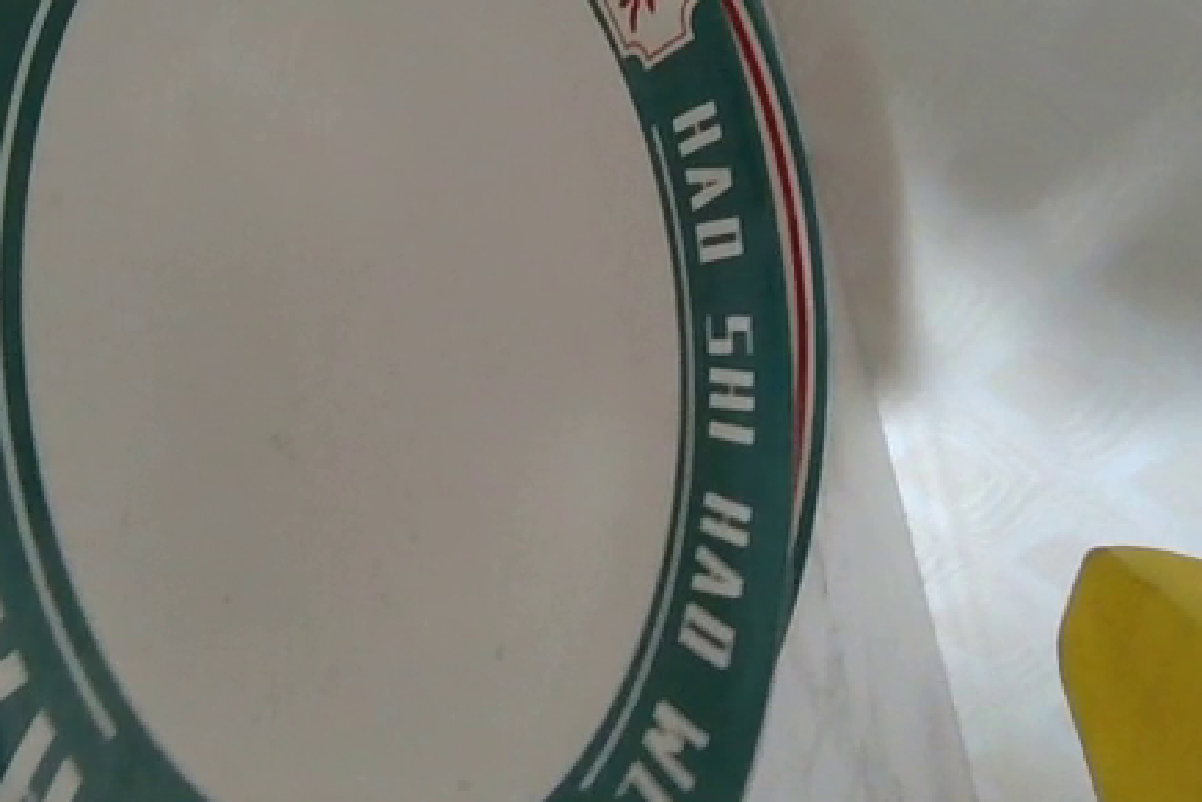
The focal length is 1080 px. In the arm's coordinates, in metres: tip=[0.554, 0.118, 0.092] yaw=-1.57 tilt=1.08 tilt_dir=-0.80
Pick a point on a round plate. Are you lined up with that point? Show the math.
Round plate: pixel (285, 321)
Where the gripper would land if it went straight down: (227, 550)
Error right in the picture ≈ 0.009 m
Error up in the picture ≈ 0.027 m
Picture right, in the arm's axes = (cos(yaw), sin(yaw)) = (cos(-1.57), sin(-1.57)) = (0.001, -1.000)
Picture up, in the arm's axes = (-sin(yaw), cos(yaw)) = (1.000, 0.001)
Move = error right × picture right + error up × picture up = 0.009 × (0.001, -1.000) + 0.027 × (1.000, 0.001) = (0.027, -0.009) m
Target = tip + move = (0.554, 0.118) + (0.027, -0.009) = (0.581, 0.109) m
Length of the move = √(0.027² + (-0.009)²) = 0.028 m
Lined up (within 0.02 m)? 0.028 ≥ 0.02, so no
